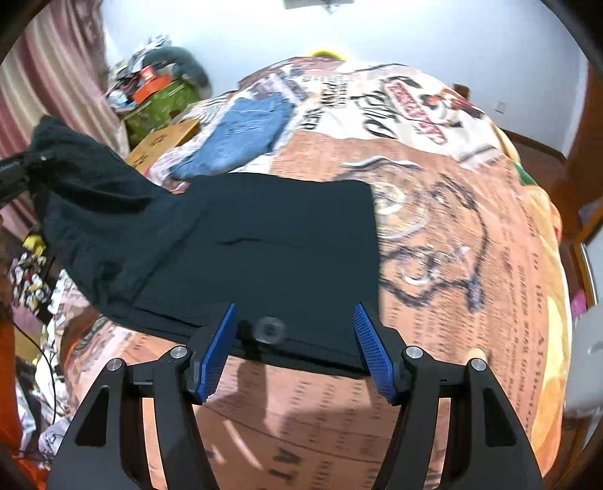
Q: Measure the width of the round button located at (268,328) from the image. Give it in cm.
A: I'd say 2.2 cm.
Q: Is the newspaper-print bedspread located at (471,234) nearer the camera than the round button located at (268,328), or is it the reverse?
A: The closer one is the round button.
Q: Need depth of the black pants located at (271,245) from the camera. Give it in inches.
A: 7.5 in or so.
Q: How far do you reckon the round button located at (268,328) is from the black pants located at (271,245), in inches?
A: It's about 2.8 in.
